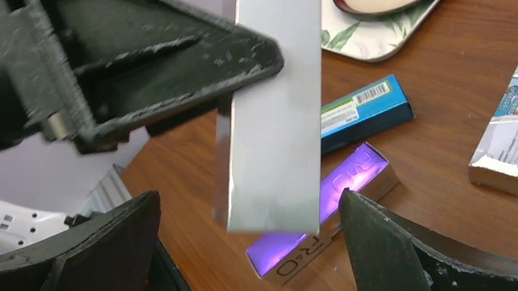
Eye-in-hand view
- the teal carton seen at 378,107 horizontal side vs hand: right
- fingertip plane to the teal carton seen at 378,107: 0.216m
